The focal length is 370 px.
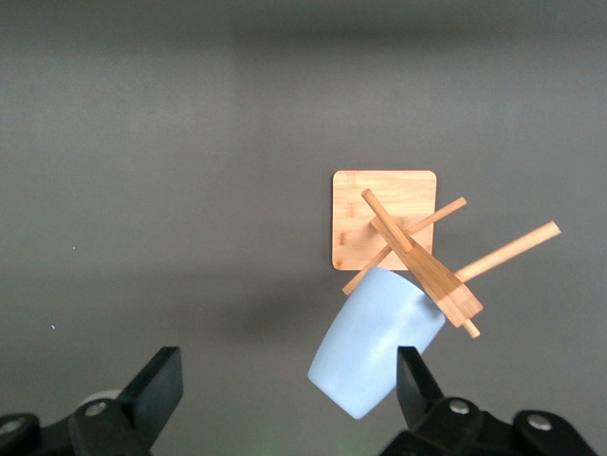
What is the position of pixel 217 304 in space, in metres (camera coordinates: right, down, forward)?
(-0.150, 0.127, 0.623)

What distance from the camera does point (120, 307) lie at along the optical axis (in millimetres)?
627

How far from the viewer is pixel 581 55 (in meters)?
0.539

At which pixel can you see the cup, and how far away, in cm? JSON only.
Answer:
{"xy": [374, 347], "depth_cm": 27.9}

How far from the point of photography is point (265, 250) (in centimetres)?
60.4

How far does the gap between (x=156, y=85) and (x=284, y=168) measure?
0.231 meters

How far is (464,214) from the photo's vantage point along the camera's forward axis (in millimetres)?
587

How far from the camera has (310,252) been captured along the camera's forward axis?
1.978 feet

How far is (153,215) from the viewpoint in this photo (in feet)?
1.956

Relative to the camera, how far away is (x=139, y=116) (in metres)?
0.567

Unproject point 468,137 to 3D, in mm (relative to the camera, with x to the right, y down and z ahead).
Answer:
(250, -142, 564)

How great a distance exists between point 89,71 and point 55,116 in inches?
3.54

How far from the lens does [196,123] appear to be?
1.863 ft

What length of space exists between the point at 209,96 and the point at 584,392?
0.810 m

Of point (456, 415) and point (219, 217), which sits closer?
point (456, 415)

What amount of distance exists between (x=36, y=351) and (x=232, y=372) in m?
0.351

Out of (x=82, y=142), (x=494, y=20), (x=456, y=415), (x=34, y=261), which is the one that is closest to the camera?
(x=456, y=415)

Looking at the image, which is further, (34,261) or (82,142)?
(34,261)
